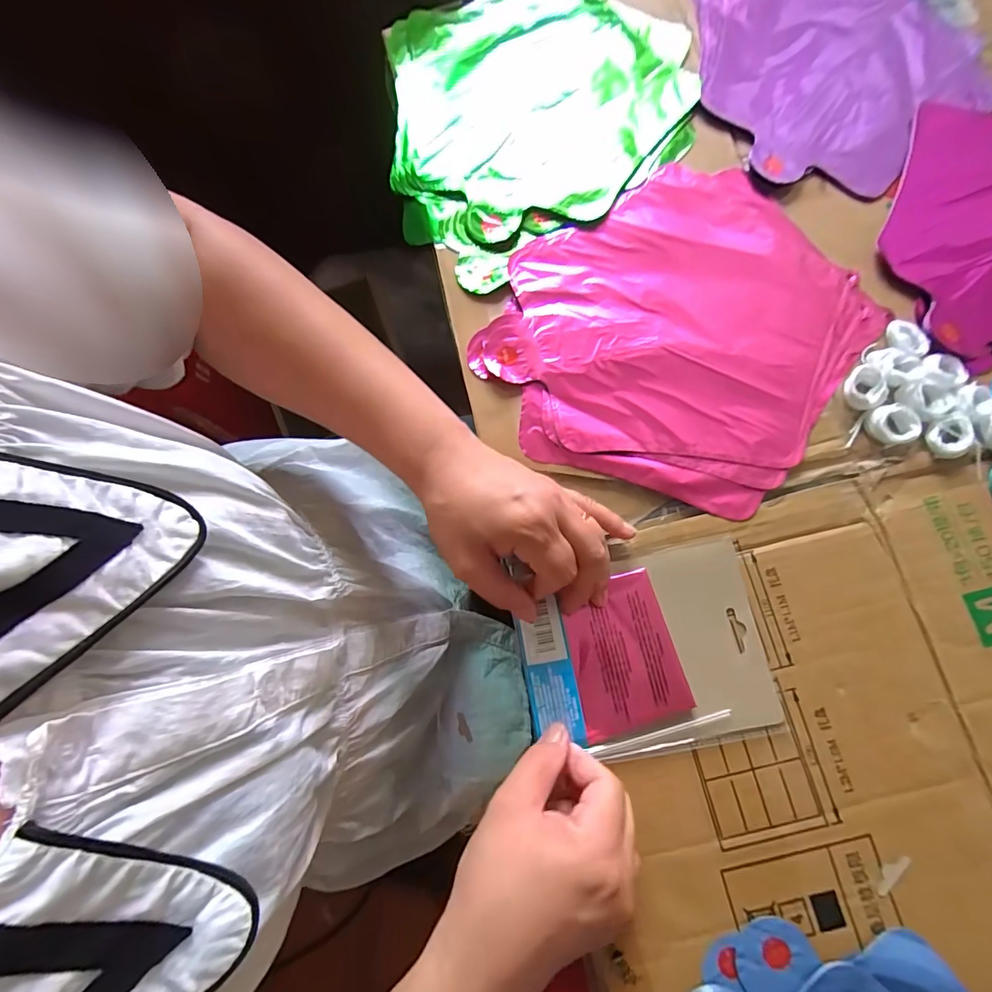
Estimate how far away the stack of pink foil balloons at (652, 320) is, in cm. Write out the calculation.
Edges: (774, 202), (534, 461)
Actual size ≈ 25.7 cm
Size in pixels = √((774 − 534)² + (461 − 202)²) = 353 px
Focal length ≈ 470 px
Distance = focal length × actual size ÷ size in pixels = 470 × 25.7 ÷ 353 = 34.2 cm
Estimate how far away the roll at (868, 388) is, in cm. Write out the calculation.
Edges: (862, 364), (862, 412)
Actual size ≈ 3.3 cm
Size in pixels = 412 − 364 = 48 px
Distance = focal length × actual size ÷ size in pixels = 470 × 3.3 ÷ 48 = 32.3 cm
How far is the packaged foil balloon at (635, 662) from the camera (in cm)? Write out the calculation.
Edges: (527, 676), (752, 610)
Actual size ≈ 14.8 cm
Size in pixels = √((752 − 527)² + (676 − 610)²) = 234 px
Distance = focal length × actual size ÷ size in pixels = 470 × 14.8 ÷ 234 = 29.7 cm
